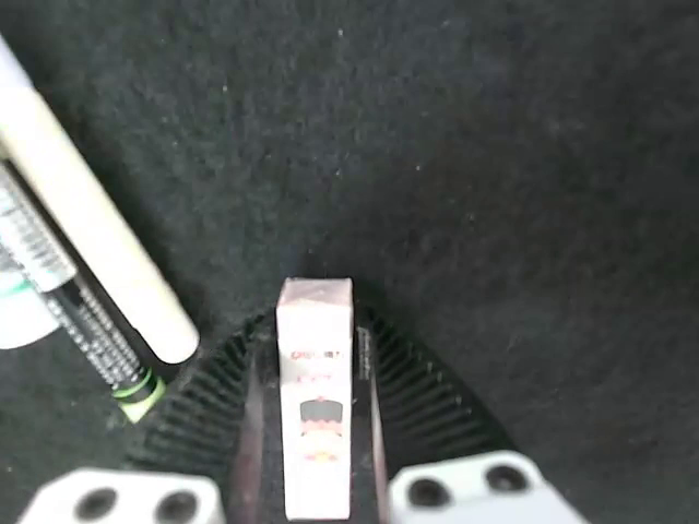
**What distance is there between the small white block at column 315, row 405 and the dark-barrelled pen at column 76, row 317? Use m. Round it.**
0.06 meters

**What distance is there between the white pen at column 104, row 257 and the surface at column 173, row 408? Use m. Round it.**
0.05 meters

**What distance is there between the surface at column 631, row 304 and the surface at column 206, row 103? Use m. Round it.**
0.11 meters

**What distance is there between the surface at column 79, row 204 and the surface at column 393, row 460? Use m. Round it.**
0.09 meters

**What distance is there between the surface at column 353, row 167 and the surface at column 641, row 149? Use m. Round it.**
0.06 meters

